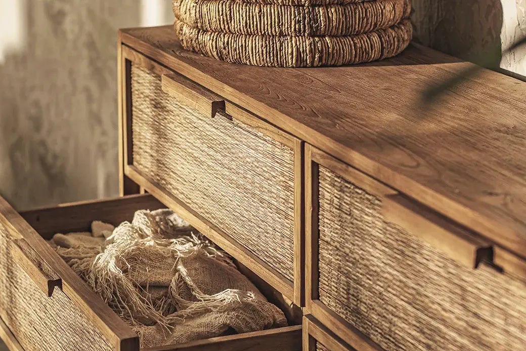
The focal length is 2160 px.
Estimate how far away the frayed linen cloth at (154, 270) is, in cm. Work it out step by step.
Endpoints: (50, 240), (286, 325)
Physical size ≈ 35.8 cm
Apparent size = √((286 - 50)² + (325 - 240)²) = 251 px
Depth = focal length × physical size / apparent size = 2160 × 35.8 / 251 = 308.1 cm
